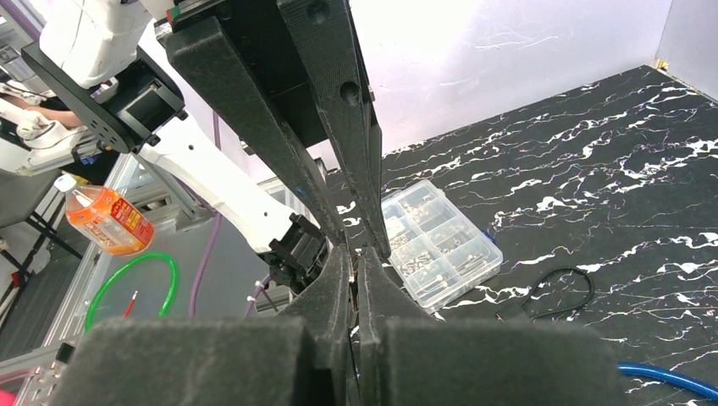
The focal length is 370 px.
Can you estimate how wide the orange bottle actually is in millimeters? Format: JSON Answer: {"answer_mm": 106}
